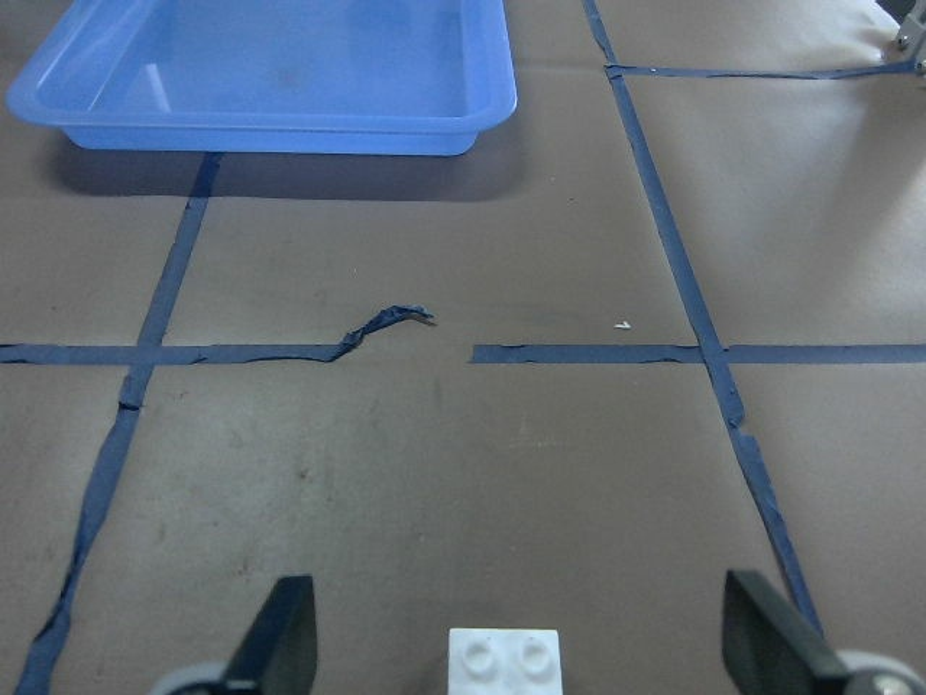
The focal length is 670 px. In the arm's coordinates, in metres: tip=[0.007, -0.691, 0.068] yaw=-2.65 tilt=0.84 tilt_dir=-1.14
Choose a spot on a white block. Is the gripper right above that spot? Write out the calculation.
White block: at (489, 662)
Spot straight below the gripper: (500, 646)
Gap right in the picture ≈ -0.002 m
Gap up in the picture ≈ -0.004 m
Picture right, in the arm's axes = (cos(yaw), sin(yaw)) = (cos(-2.65), sin(-2.65)) = (-0.882, -0.472)
Picture up, in the arm's axes = (-sin(yaw), cos(yaw)) = (0.472, -0.882)
Move = gap right × picture right + gap up × picture up = -0.002 × (-0.882, -0.472) + (-0.004) × (0.472, -0.882) = (0.000, 0.004) m
Goal = tip + move = (0.007, -0.691) + (0.000, 0.004) = (0.007, -0.687) m
Distance to move = √(0.000² + 0.004²) = 0.004 m
Lined up (within 0.02 m)? 0.004 < 0.02, so yes
